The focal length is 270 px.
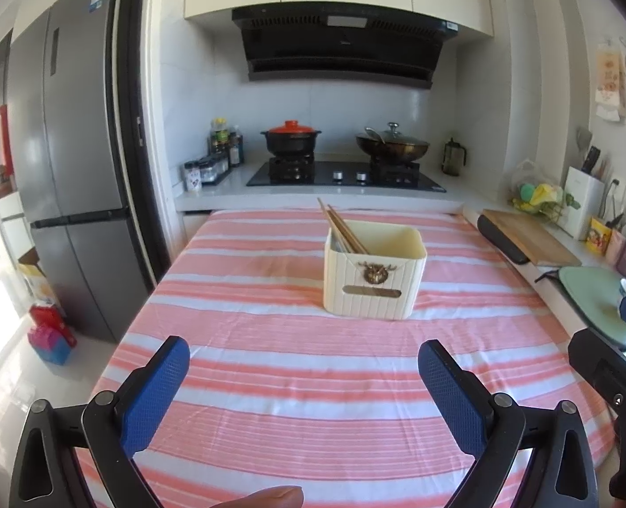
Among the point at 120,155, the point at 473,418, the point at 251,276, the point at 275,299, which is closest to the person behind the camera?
the point at 473,418

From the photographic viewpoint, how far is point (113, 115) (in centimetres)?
64.1

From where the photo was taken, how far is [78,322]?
3.793 ft

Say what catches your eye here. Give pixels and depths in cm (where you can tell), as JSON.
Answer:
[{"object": "red lid", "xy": [291, 128], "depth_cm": 101.4}, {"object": "black range hood", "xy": [339, 45], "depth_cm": 93.9}, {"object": "cream ribbed utensil box", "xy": [373, 273], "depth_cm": 41.1}, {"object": "grey refrigerator", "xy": [71, 183]}, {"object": "glass lid", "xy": [397, 135]}, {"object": "black gas hob", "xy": [345, 176], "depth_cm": 104.0}]

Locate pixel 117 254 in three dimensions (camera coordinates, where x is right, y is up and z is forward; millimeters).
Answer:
(-796, 5, 910)

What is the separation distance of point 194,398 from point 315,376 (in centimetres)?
17.3

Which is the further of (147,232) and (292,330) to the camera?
(147,232)

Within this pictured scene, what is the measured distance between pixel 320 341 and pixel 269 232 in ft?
1.32

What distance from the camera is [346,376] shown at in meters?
0.35

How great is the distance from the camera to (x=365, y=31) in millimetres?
868

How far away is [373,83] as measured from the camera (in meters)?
1.16

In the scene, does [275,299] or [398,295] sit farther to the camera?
[275,299]

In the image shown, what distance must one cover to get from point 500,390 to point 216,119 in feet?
4.67

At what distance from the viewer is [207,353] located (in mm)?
381

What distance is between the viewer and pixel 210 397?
314mm

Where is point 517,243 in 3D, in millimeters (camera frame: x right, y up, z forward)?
(539, 33, 573)

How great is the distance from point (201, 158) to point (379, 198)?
28.21 inches

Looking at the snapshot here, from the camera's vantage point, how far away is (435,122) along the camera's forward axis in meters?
1.23
